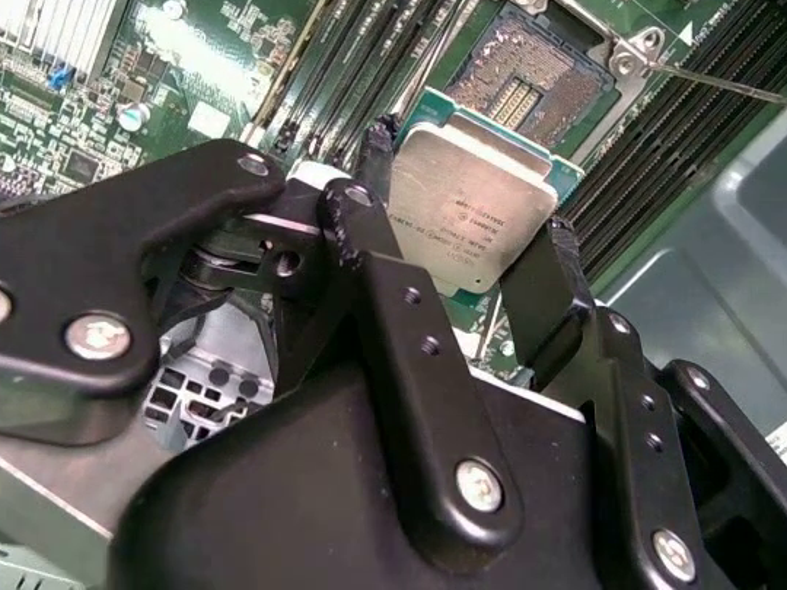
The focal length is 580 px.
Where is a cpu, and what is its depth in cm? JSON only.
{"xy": [472, 219], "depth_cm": 14.7}
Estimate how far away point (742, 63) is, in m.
0.212
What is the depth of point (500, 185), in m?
0.141
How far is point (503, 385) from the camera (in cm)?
9.3
